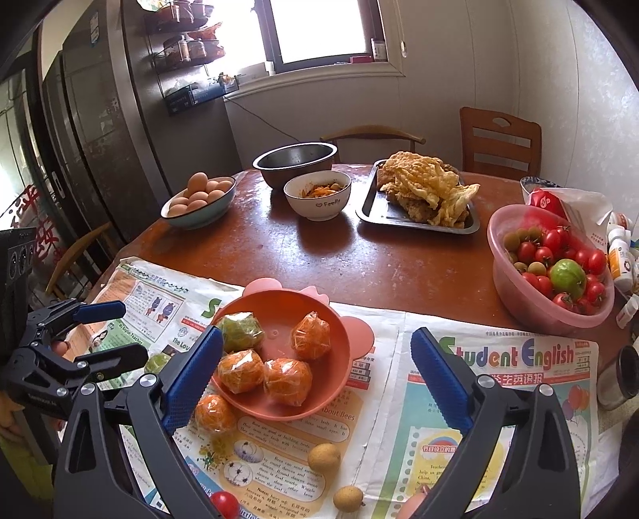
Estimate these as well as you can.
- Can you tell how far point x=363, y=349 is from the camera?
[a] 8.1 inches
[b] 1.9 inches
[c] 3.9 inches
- a
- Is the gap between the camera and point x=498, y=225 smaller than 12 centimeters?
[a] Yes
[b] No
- b
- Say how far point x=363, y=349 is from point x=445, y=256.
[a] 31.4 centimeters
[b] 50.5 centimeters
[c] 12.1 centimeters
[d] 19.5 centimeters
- d
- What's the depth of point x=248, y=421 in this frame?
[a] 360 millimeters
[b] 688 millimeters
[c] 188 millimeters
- c
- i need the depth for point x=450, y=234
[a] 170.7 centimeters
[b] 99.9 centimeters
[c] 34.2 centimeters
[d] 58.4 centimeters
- c
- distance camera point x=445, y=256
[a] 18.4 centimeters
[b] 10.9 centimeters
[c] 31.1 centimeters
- c
